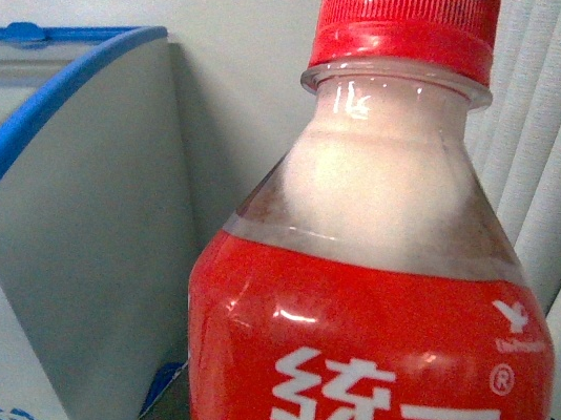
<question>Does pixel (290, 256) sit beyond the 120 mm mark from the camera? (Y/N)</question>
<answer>N</answer>
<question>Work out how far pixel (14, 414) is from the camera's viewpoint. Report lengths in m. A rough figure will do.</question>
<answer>0.45</answer>
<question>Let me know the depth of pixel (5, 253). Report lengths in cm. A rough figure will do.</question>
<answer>37</answer>
